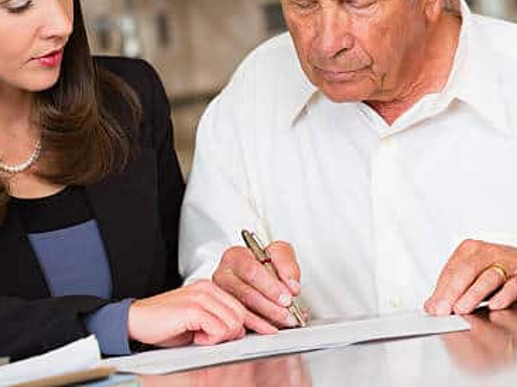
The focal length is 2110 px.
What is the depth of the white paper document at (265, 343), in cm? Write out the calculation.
Edges: (114, 365), (459, 318)
Actual size: about 26.6 cm
Apparent size = sqrt((459 - 114)^2 + (365 - 318)^2) = 348 px
Distance from the camera = focal length * actual size / apparent size = 2110 * 26.6 / 348 = 161.3 cm
